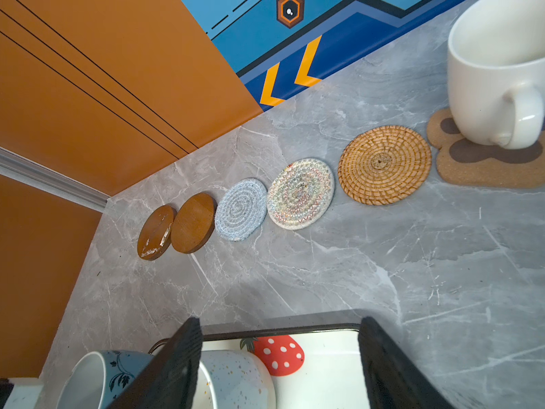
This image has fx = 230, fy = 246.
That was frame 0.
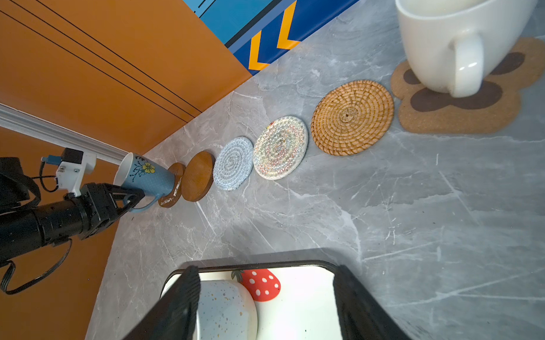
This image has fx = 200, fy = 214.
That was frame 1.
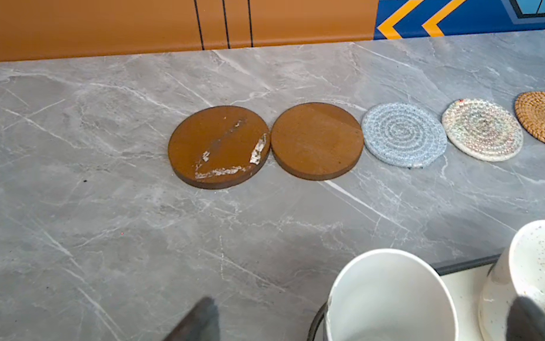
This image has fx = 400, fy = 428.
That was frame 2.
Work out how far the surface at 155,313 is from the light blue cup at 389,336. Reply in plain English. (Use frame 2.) In the real scene, the surface at 155,313 and the light blue cup at 389,336 are separated by 0.192m, point to point.
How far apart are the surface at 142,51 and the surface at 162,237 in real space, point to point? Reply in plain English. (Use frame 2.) The Euclidean distance from the surface at 142,51 to the surface at 162,237 measures 0.318m.
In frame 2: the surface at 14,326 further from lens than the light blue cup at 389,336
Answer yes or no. Yes
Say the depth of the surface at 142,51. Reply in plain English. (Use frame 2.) The picture puts the surface at 142,51 at a depth of 0.628m.
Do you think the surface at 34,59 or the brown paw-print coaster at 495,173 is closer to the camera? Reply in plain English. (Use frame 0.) Of the brown paw-print coaster at 495,173 and the surface at 34,59, the one nearer the lens is the brown paw-print coaster at 495,173.
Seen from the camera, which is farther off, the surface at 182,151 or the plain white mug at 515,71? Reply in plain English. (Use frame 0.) Between the surface at 182,151 and the plain white mug at 515,71, the object deeper in the scene is the surface at 182,151.
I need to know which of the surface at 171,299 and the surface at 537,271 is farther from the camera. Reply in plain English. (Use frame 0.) Between the surface at 537,271 and the surface at 171,299, the one that lies farther from the camera is the surface at 171,299.
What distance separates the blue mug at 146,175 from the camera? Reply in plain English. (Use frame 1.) From where the picture was taken, the blue mug at 146,175 is about 0.422m away.
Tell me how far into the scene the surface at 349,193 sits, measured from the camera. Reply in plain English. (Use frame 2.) The range from the camera to the surface at 349,193 is 0.434m.
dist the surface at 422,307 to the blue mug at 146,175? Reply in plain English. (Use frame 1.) Taking depth into account, the surface at 422,307 and the blue mug at 146,175 are 0.478m apart.
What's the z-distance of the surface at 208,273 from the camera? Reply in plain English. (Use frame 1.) The surface at 208,273 sits 0.316m from the camera.
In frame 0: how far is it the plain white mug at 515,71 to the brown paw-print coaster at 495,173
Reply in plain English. The straight-line distance between the plain white mug at 515,71 and the brown paw-print coaster at 495,173 is 0.101m.
